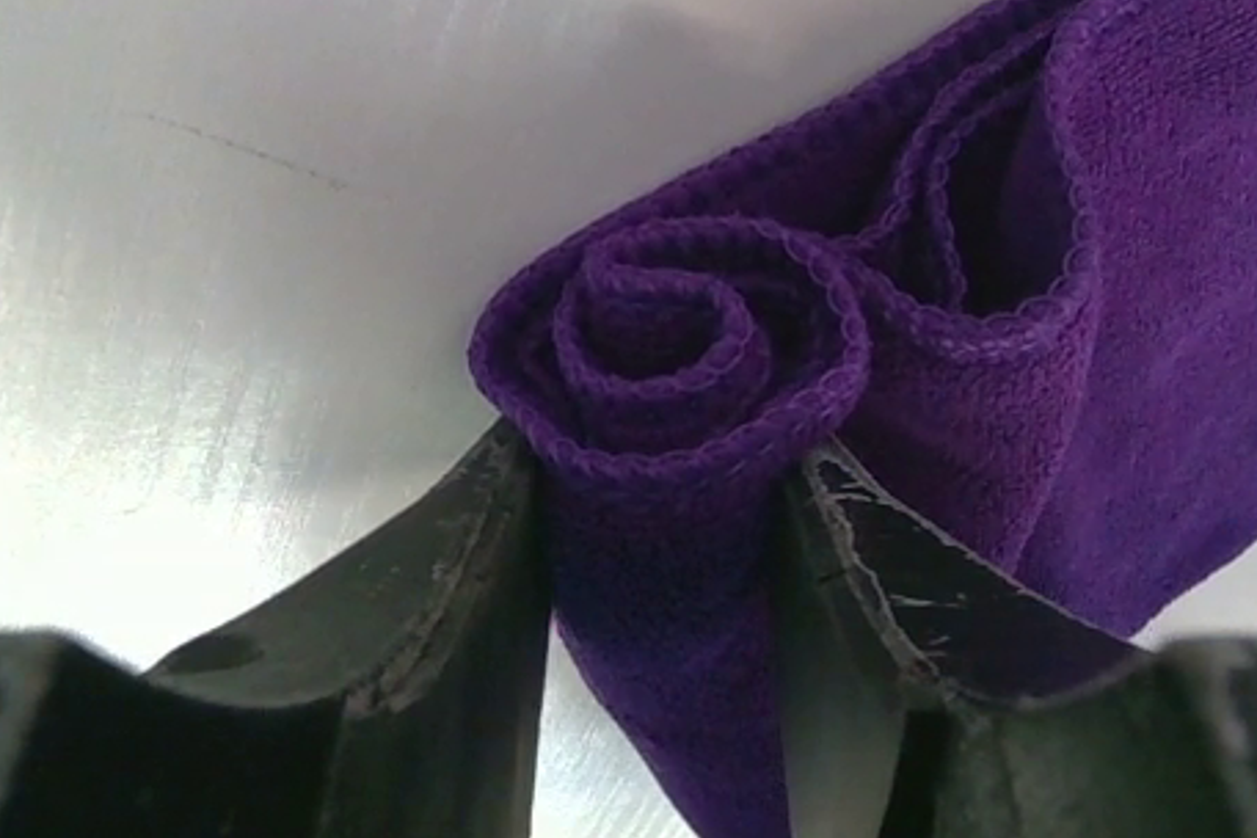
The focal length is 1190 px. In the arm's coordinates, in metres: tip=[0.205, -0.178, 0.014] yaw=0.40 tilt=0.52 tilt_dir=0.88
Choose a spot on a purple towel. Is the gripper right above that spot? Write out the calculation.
Purple towel: at (1148, 263)
Where the gripper would land: (657, 420)
Error right in the picture ≈ 0.079 m
Error up in the picture ≈ 0.000 m
Picture right, in the arm's axes = (cos(yaw), sin(yaw)) = (cos(0.40), sin(0.40)) = (0.921, 0.389)
Picture up, in the arm's axes = (-sin(yaw), cos(yaw)) = (-0.389, 0.921)
Move = error right × picture right + error up × picture up = 0.079 × (0.921, 0.389) + 0.000 × (-0.389, 0.921) = (0.073, 0.031) m
Goal = tip + move = (0.205, -0.178) + (0.073, 0.031) = (0.278, -0.147) m
Length of the move = √(0.073² + 0.031²) = 0.079 m
Lined up (within 0.02 m)? 0.079 ≥ 0.02, so no
